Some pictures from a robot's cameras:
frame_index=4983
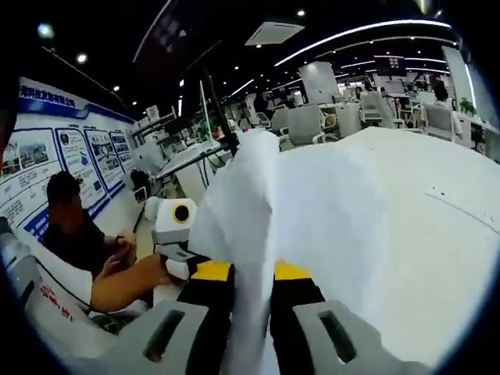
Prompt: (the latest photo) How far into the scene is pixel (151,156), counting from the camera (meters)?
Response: 3.91 m

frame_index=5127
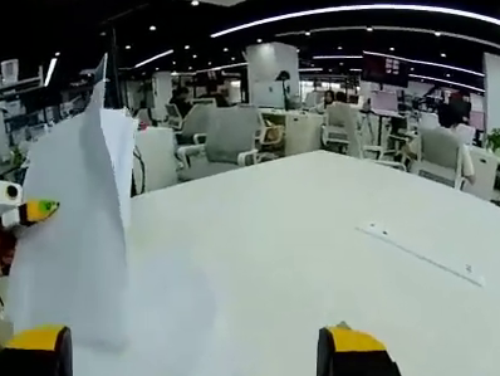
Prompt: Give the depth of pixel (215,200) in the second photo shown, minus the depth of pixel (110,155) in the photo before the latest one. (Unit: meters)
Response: -1.56 m

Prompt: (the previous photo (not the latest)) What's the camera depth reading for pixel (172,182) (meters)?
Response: 3.83 m

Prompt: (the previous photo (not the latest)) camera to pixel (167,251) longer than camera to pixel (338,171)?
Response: no

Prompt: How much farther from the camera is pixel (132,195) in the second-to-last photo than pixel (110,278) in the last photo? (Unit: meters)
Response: 2.43 m

